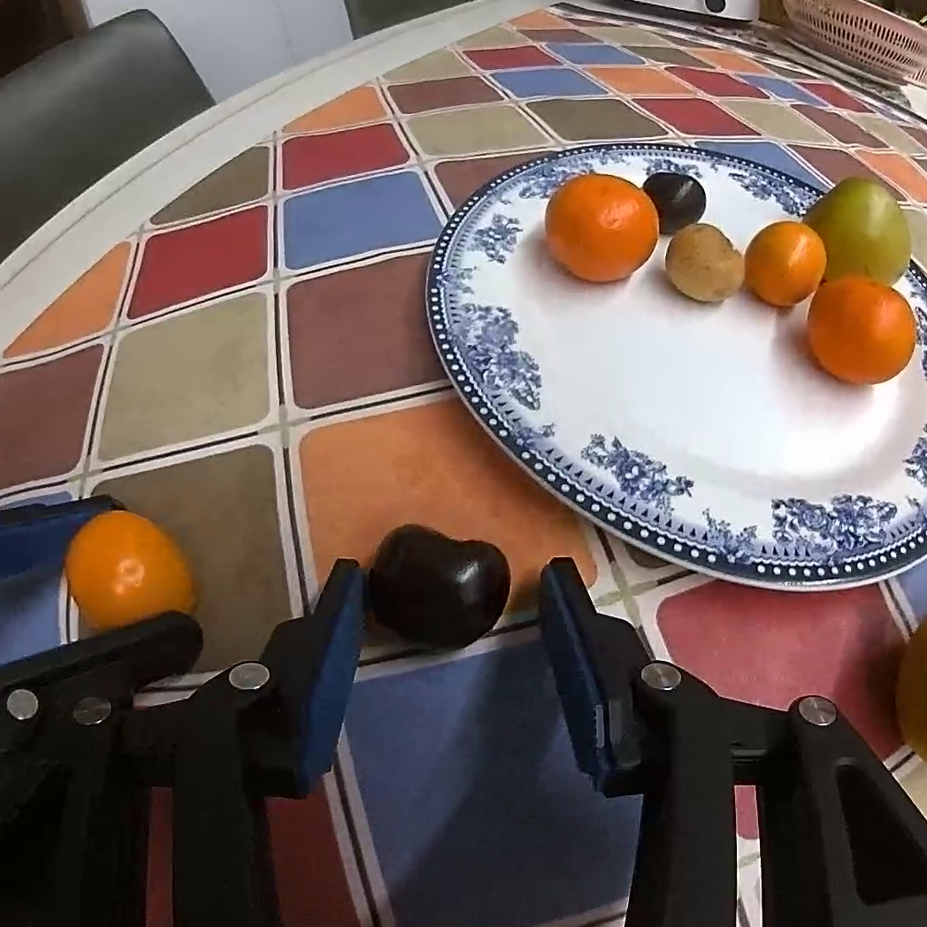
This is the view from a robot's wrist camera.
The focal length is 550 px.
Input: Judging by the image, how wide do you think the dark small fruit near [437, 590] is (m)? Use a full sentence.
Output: The breadth of the dark small fruit near [437, 590] is about 0.03 m.
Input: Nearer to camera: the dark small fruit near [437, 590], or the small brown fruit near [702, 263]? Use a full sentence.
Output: In the depth comparison of the dark small fruit near [437, 590] and the small brown fruit near [702, 263], the closer one is the dark small fruit.
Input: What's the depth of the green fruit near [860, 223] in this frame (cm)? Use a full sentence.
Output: The estimated depth of the green fruit near [860, 223] from the camera is 15 cm.
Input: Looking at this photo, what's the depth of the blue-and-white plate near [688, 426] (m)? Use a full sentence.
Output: The blue-and-white plate near [688, 426] lies at roughly 0.15 m from the camera.
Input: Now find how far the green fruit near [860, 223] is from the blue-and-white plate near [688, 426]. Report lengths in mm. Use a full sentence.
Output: Taking depth into account, the blue-and-white plate near [688, 426] and the green fruit near [860, 223] are 112 mm apart.
